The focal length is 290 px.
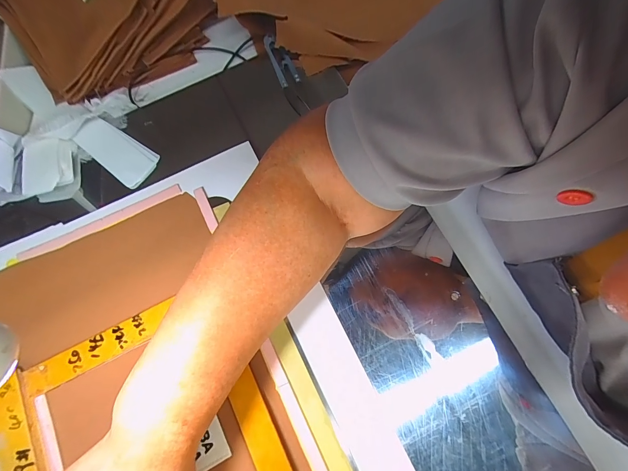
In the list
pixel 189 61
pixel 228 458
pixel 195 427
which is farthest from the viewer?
pixel 189 61

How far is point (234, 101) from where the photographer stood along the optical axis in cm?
35.6

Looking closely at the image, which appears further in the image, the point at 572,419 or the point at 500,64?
the point at 572,419

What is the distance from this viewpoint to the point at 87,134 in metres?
0.301

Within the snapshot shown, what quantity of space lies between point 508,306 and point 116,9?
48.0 centimetres

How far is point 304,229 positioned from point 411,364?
150mm

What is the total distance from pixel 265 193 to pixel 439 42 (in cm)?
13.5

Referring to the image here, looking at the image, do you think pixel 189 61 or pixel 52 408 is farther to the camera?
pixel 189 61

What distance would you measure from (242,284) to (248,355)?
56mm

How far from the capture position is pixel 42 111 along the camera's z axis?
1.027ft

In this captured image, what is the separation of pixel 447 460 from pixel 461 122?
0.251 metres

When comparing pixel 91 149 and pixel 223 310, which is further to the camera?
pixel 91 149

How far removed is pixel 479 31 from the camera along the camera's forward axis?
140mm

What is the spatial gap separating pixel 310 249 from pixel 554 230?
0.174 m

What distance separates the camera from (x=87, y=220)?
0.288m

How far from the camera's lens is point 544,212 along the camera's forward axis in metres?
0.187

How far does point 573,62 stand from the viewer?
0.385ft

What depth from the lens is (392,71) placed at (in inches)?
6.54

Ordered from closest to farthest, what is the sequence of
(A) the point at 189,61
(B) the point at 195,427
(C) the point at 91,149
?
(B) the point at 195,427, (C) the point at 91,149, (A) the point at 189,61

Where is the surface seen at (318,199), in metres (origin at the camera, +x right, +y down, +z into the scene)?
(0.003, -0.027, 0.215)

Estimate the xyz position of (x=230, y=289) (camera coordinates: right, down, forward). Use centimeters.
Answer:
(-5.8, 3.8, 20.0)

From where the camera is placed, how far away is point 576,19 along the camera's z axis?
0.113 m

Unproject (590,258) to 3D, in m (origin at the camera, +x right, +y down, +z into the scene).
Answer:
(0.176, 0.015, 0.183)
